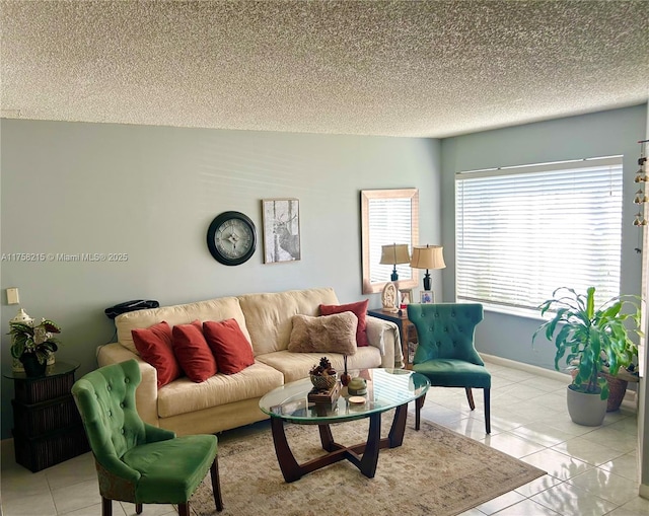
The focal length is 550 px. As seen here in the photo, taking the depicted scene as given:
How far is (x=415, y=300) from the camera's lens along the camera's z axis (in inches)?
251

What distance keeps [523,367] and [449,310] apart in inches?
61.5

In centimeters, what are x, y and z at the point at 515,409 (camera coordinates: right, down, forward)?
(160, 126, 458)

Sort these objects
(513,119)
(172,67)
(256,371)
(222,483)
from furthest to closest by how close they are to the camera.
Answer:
(513,119)
(256,371)
(222,483)
(172,67)

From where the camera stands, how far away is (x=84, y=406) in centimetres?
266

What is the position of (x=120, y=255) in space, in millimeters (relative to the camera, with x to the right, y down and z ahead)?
(-1661, -16, 4453)

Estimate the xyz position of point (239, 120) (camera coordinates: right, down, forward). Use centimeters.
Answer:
(-69, -113, 447)

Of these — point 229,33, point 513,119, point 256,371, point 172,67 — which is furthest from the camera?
point 513,119

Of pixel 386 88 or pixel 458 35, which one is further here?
pixel 386 88

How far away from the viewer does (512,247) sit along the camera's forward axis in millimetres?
5629

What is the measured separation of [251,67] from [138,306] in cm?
237

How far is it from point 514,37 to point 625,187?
2647 millimetres

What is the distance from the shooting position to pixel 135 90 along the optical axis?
10.9 feet

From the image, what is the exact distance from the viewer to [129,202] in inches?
177

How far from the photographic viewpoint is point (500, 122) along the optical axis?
5145 mm

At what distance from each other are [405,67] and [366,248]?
2.97 m

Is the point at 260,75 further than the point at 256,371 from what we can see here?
No

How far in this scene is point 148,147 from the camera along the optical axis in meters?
4.56

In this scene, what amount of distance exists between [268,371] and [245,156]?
2.01m

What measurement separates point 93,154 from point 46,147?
0.34 metres

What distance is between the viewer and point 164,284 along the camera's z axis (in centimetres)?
467

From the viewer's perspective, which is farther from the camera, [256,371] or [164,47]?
[256,371]

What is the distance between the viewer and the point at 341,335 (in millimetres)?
4715
